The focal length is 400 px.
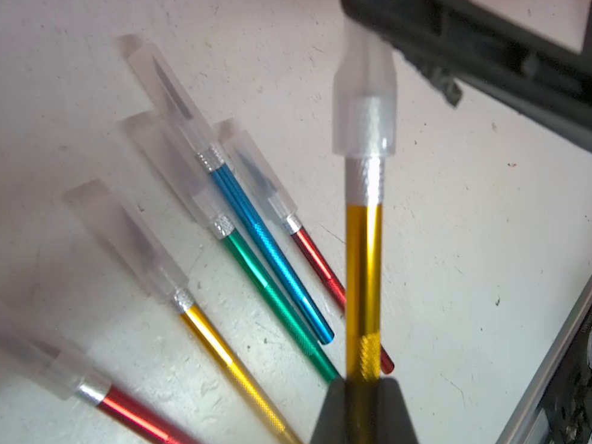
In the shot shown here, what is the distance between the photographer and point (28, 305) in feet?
0.468

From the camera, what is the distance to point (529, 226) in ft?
1.006

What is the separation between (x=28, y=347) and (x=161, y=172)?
64mm

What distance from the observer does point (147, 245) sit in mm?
159

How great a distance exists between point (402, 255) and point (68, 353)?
159mm

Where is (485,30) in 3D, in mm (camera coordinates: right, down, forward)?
(30, -28, 57)

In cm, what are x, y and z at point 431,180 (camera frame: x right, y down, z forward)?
(8.6, -2.5, 24.2)

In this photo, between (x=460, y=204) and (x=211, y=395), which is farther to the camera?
(x=460, y=204)

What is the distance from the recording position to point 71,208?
14.7cm

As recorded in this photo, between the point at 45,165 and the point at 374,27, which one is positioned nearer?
the point at 374,27

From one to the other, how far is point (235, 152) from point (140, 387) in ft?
0.287

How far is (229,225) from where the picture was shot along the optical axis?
0.169 meters

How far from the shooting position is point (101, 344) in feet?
0.503

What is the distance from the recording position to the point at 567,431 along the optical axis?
313 mm

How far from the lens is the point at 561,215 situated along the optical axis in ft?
1.102

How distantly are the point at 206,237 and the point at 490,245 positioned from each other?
0.674 feet

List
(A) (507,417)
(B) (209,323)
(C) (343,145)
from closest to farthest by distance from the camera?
1. (C) (343,145)
2. (B) (209,323)
3. (A) (507,417)

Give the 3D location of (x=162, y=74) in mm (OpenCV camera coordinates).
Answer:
(-48, -51, 152)

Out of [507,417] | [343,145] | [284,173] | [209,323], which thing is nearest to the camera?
[343,145]

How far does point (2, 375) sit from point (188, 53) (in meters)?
0.117

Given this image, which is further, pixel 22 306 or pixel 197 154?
pixel 197 154

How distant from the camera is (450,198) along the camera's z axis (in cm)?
25.2
